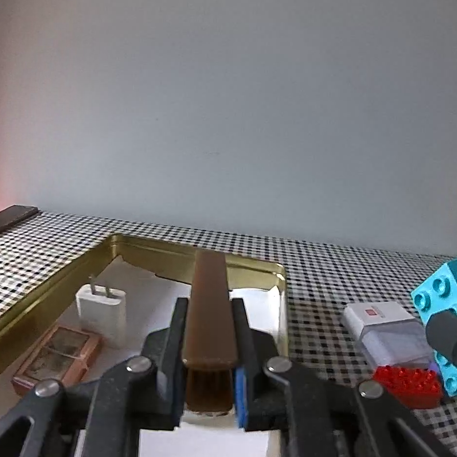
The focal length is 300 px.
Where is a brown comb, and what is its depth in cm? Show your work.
Position in the image: (211, 313)
Endpoints: (185, 330), (235, 335)
Span in the image = sqrt((235 - 185)^2 + (335 - 330)^2) = 50 px
True span: about 1.6 cm
Depth = focal length * true span / span in the image = 300 * 1.6 / 50 = 9.6 cm
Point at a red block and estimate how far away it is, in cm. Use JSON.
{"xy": [408, 384], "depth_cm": 17.5}
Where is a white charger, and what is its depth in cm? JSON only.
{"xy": [102, 310], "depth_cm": 20.8}
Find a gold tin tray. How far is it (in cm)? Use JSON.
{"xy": [268, 273], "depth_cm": 30.4}
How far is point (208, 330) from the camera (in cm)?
9.4
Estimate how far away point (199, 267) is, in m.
0.141
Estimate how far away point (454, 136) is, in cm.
43.9
